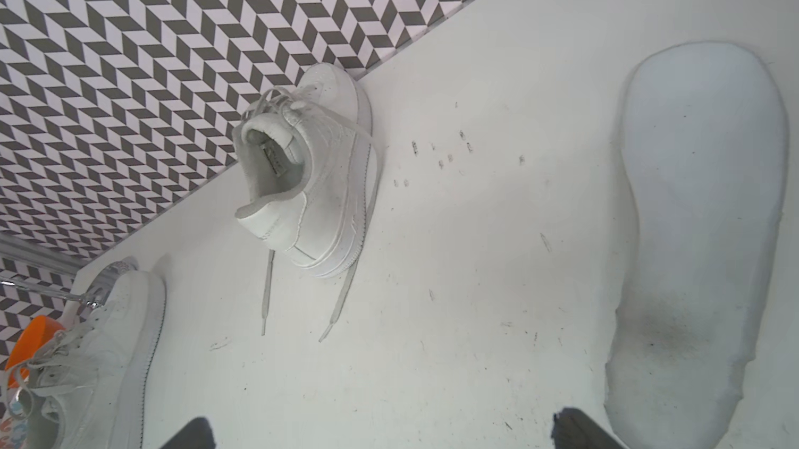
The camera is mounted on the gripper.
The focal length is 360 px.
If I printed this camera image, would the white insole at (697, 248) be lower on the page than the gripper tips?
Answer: No.
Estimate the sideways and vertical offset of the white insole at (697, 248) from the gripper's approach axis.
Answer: It's 202 millimetres right and 20 millimetres down.
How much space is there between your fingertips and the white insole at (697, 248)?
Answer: About 240 millimetres from the white insole at (697, 248).
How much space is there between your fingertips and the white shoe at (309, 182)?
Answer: About 235 millimetres from the white shoe at (309, 182).
